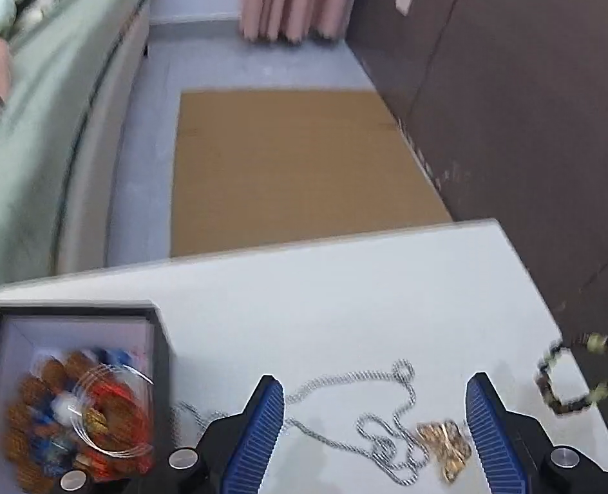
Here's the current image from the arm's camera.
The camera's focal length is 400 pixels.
- Camera-to-pixel 391,438 range, in inches? Leave out the unit.
= 8.5
- pixel 113,38 or pixel 506,255 nearer to camera
= pixel 506,255
- How far is pixel 245,205 from where the picture was taken, in inches? Leave out the unit.
= 36.7
